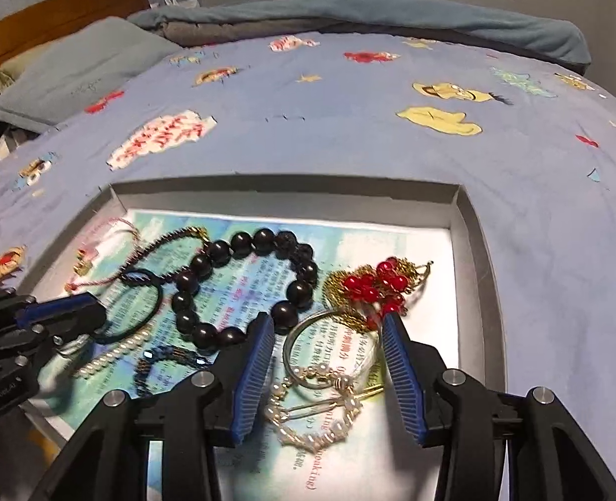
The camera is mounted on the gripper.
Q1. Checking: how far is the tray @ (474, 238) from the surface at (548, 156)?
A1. About 22.1 cm.

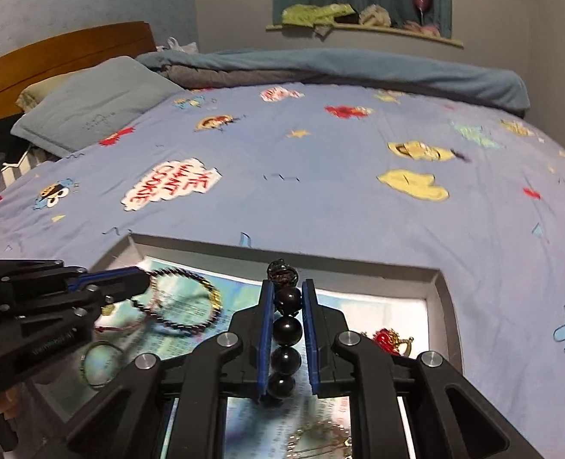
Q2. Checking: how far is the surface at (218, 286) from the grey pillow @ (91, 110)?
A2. About 85.8 cm.

